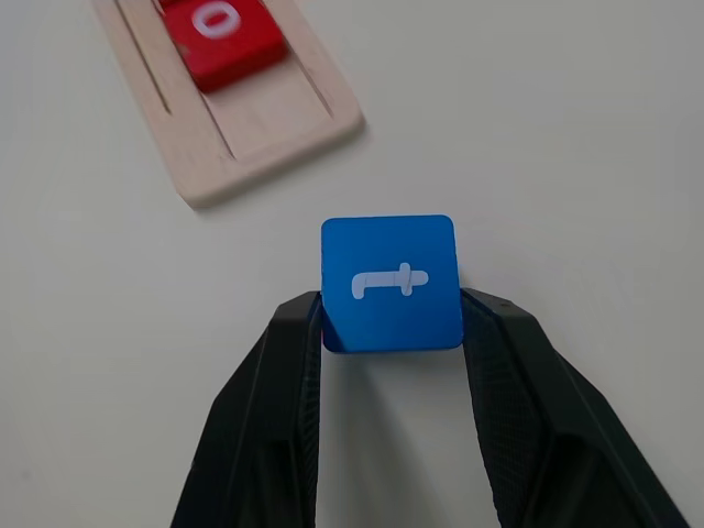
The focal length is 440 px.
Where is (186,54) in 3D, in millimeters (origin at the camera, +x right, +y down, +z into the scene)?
(-50, -65, 135)

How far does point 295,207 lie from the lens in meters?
0.13

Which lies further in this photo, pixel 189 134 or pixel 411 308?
pixel 189 134

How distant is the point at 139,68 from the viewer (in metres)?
0.14

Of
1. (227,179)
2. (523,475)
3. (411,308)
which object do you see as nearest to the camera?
(523,475)

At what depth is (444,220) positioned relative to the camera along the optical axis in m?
0.10

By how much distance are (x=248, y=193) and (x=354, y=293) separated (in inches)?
2.29

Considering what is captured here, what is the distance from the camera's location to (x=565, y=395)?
63mm

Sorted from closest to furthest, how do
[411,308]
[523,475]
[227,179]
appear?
1. [523,475]
2. [411,308]
3. [227,179]

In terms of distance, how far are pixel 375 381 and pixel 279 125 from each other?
82 millimetres

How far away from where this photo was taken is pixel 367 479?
10.5 cm

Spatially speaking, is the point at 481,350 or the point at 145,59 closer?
the point at 481,350

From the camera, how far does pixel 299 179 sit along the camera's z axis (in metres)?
0.14

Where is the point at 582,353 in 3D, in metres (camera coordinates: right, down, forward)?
(0.063, 0.024, 0.115)

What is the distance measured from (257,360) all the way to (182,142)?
0.284 feet

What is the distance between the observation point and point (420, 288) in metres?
0.09

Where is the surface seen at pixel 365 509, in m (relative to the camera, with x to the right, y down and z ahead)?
(0.005, 0.059, 0.103)

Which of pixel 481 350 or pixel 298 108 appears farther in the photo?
pixel 298 108

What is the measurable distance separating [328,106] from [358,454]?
3.95 inches

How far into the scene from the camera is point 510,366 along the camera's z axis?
0.226 ft

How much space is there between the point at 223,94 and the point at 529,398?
0.12 metres

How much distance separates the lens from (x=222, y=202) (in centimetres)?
13.3

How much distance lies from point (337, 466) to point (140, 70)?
0.432 ft
